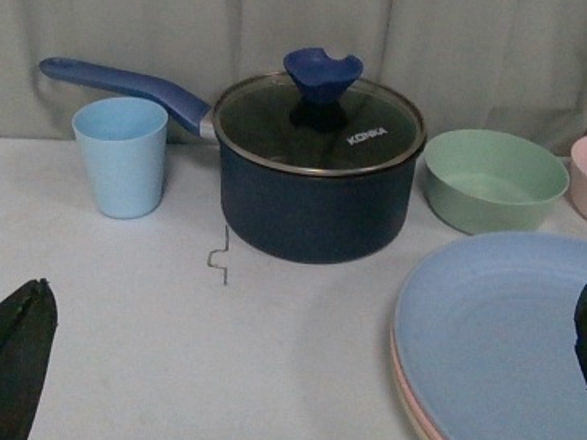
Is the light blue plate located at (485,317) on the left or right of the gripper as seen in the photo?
right

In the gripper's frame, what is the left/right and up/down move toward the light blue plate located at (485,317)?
right by 15.7 cm; down by 24.8 cm

